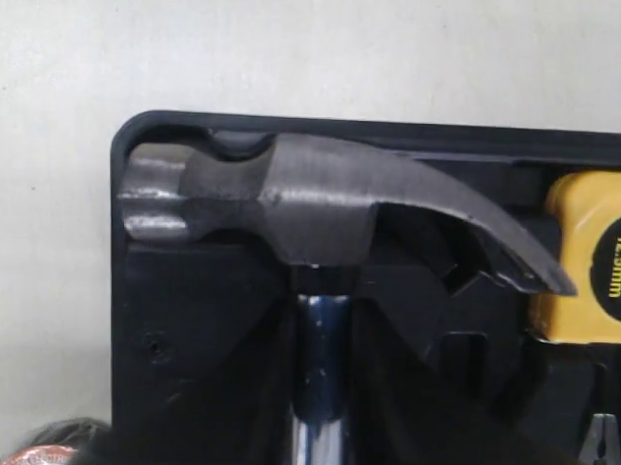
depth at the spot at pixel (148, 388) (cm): 15.5
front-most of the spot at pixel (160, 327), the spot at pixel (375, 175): spot at pixel (375, 175)
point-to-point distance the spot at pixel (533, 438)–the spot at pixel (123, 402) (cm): 14.0
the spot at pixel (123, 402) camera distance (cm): 15.6
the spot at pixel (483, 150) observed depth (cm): 15.3
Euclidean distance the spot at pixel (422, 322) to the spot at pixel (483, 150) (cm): 6.1
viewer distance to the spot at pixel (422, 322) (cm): 16.8
